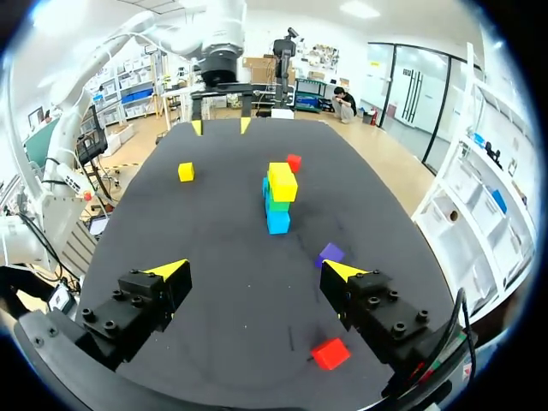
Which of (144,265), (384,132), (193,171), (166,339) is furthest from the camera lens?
(384,132)

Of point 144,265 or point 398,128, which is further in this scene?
point 398,128

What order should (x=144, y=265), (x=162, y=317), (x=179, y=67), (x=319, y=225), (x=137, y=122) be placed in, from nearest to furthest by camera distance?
(x=162, y=317)
(x=144, y=265)
(x=319, y=225)
(x=179, y=67)
(x=137, y=122)

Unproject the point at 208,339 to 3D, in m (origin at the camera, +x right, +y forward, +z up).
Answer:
(-0.065, 0.163, -0.169)

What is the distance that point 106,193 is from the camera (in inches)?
44.57

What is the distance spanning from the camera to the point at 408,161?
2393mm

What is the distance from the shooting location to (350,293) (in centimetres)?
6.4

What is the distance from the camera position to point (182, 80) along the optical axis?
6.182 feet

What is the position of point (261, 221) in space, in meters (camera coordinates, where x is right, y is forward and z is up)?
(-0.001, 0.311, -0.038)

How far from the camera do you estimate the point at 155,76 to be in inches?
107.22

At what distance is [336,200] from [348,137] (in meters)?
2.944

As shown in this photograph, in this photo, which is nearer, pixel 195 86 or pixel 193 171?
pixel 193 171

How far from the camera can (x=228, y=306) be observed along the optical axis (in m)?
0.200

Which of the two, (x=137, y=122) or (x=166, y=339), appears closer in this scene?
(x=166, y=339)

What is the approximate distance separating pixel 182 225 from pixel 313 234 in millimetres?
226

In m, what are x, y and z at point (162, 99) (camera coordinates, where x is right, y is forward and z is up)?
(-2.247, 3.163, 2.246)

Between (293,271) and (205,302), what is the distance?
0.130 m

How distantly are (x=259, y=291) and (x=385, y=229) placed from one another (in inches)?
10.86

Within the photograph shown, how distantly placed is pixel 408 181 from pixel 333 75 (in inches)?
135.60

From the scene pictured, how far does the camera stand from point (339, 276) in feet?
0.248

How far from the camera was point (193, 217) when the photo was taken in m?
0.307

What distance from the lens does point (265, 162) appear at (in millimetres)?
454

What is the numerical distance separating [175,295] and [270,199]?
0.215 meters
